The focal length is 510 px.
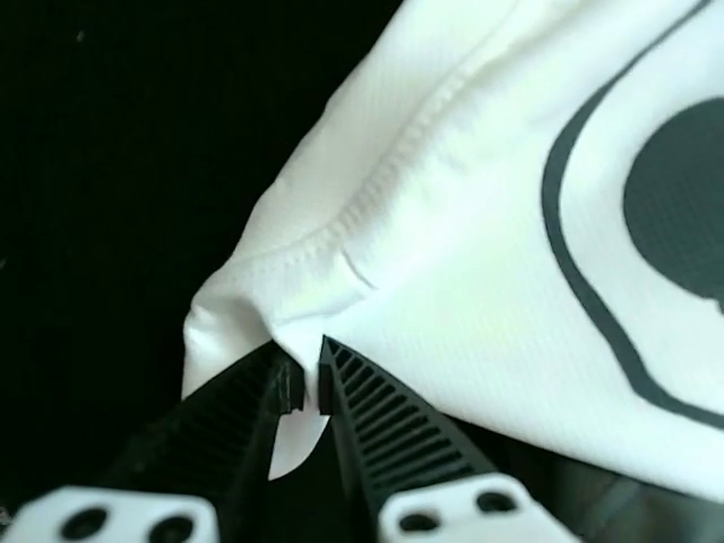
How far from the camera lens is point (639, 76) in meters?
0.123

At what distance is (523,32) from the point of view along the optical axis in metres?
0.121

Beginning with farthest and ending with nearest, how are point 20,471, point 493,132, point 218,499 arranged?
1. point 20,471
2. point 493,132
3. point 218,499

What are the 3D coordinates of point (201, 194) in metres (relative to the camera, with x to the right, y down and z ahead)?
(-0.043, -0.020, 0.150)

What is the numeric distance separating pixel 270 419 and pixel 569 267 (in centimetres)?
8.4

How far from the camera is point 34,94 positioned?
0.490 ft

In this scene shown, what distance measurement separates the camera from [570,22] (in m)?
0.118

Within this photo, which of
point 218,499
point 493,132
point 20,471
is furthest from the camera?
point 20,471

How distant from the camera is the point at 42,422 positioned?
0.172 metres

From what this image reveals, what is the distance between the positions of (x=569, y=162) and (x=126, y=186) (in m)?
0.123

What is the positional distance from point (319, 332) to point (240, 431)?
0.136 ft

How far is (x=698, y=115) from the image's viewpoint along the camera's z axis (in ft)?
0.403

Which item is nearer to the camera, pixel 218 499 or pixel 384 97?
pixel 218 499

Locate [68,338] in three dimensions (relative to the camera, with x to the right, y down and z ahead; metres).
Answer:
(-0.089, 0.024, 0.164)

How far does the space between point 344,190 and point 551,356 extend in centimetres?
6.8

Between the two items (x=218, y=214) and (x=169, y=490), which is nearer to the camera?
(x=169, y=490)

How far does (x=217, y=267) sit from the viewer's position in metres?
0.153

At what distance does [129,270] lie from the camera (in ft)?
0.515

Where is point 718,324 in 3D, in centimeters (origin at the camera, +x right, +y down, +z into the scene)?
(9.3, 1.5, 12.9)

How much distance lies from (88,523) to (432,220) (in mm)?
92

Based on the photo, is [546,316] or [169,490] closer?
[169,490]

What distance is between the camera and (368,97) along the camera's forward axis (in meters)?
0.126

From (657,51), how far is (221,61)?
11.0 cm
